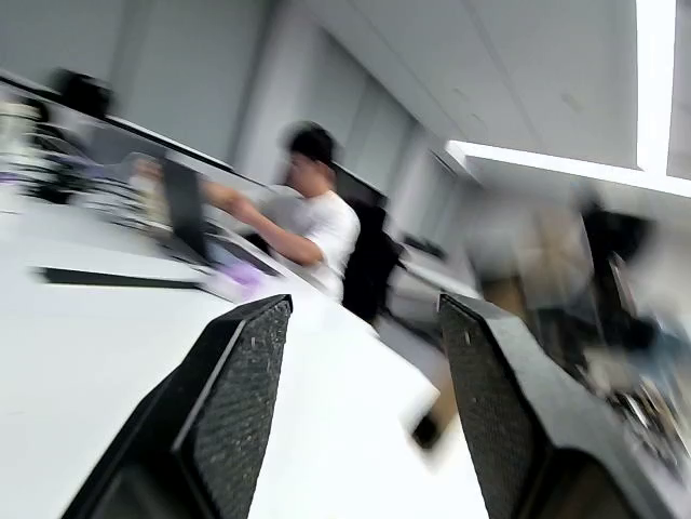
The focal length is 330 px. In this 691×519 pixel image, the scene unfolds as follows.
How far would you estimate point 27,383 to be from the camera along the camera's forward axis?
0.308 meters

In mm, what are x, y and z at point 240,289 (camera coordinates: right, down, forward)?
(-249, 17, 695)

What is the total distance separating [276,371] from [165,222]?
1.082m

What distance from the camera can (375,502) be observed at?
13.56 inches

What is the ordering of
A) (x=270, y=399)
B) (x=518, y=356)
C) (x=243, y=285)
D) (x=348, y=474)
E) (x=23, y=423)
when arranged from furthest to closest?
(x=243, y=285)
(x=348, y=474)
(x=23, y=423)
(x=270, y=399)
(x=518, y=356)

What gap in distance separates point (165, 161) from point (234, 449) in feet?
3.316

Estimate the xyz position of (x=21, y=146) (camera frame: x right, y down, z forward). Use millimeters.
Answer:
(-1048, -419, 1006)

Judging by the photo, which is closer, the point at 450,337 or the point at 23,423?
the point at 450,337

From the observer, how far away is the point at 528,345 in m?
0.064

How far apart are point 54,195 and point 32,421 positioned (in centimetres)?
84.8

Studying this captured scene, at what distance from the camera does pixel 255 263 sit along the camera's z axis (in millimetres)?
1030

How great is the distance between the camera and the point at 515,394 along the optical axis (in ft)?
0.186

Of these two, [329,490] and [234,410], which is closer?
[234,410]

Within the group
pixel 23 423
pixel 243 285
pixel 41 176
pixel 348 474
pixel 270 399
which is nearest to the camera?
pixel 270 399

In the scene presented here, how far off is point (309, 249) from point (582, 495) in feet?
3.585

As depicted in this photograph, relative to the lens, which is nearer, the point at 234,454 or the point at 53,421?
the point at 234,454

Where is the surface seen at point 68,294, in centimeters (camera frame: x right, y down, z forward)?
(-42.2, 2.0, 47.9)

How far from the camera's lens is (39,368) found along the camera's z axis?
0.331m

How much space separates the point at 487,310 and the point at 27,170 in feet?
4.401

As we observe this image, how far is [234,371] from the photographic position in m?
0.064

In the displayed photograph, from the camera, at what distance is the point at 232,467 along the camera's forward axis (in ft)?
0.208

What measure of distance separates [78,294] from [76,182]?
0.750 metres

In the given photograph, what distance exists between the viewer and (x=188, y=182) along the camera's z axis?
81.0 cm
